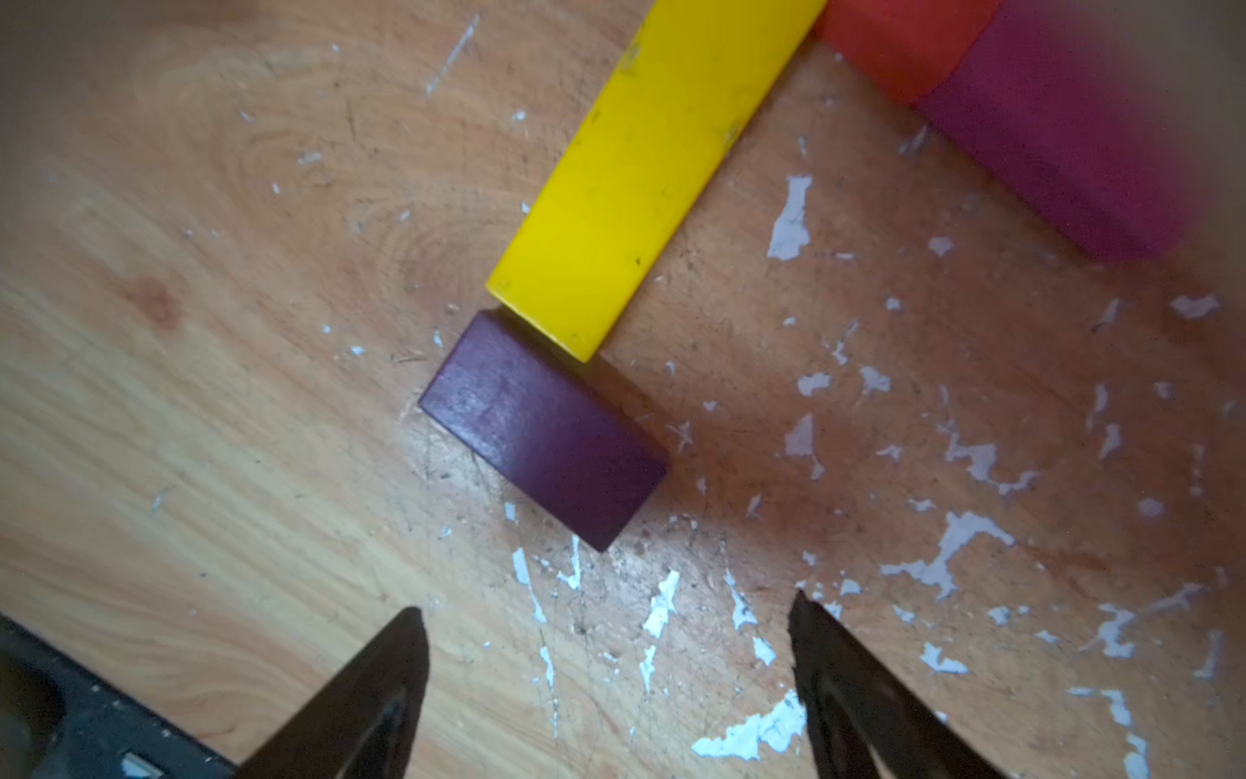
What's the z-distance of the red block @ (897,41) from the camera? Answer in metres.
0.09 m
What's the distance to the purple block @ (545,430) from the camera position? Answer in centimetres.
11 cm
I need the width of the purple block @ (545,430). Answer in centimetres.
3 cm
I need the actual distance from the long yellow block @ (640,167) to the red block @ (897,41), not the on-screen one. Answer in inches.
2 in
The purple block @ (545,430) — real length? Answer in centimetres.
6 cm
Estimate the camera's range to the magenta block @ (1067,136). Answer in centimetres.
9 cm
